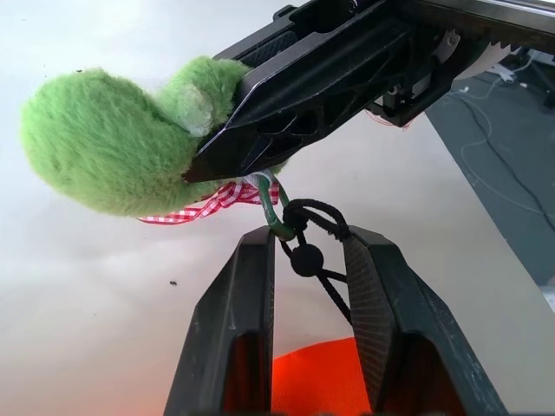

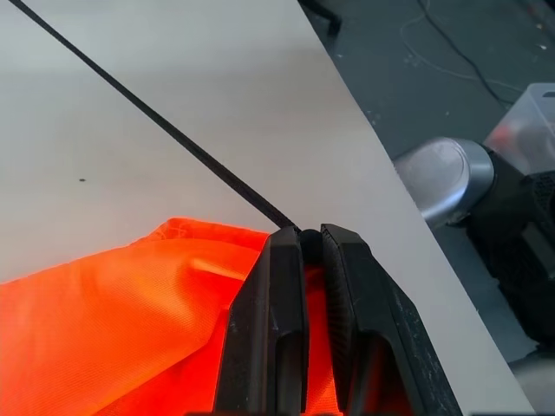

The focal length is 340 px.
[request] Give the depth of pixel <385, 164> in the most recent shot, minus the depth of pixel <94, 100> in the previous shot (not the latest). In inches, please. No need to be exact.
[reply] 5 inches
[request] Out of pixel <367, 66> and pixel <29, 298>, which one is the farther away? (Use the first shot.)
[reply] pixel <29, 298>
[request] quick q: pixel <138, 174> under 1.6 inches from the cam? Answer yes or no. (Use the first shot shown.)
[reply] no
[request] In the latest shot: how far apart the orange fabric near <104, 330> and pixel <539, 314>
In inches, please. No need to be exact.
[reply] around 13 inches
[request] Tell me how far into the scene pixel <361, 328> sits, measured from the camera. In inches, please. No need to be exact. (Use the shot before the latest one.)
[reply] around 3 inches
